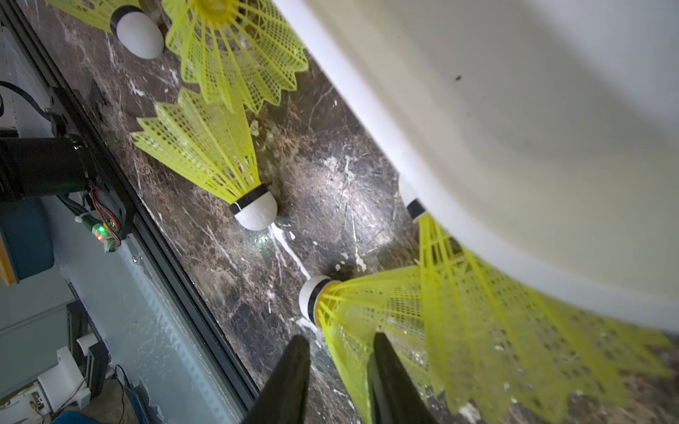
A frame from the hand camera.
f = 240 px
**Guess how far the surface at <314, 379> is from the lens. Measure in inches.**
7.5 inches

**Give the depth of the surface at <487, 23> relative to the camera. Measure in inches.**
3.4 inches

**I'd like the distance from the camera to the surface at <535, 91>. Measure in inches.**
3.3 inches

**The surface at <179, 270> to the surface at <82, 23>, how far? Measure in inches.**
10.2 inches

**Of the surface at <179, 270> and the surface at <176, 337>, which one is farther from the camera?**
the surface at <176, 337>

